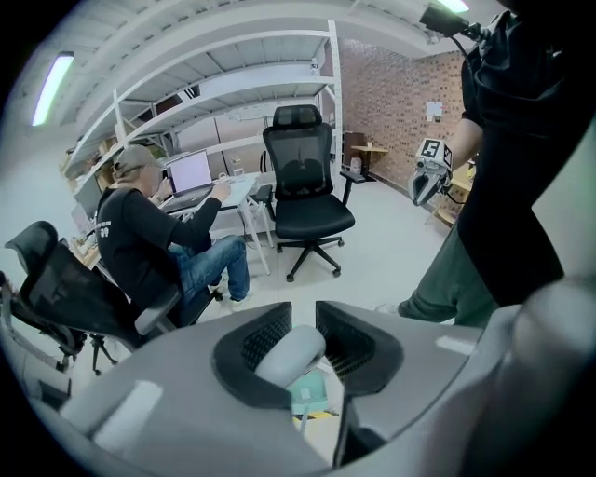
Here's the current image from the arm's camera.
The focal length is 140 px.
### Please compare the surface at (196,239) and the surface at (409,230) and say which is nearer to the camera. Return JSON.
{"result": "surface at (196,239)"}

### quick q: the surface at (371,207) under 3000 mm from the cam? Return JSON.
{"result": true}

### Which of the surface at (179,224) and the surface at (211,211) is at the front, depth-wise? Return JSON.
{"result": "surface at (179,224)"}

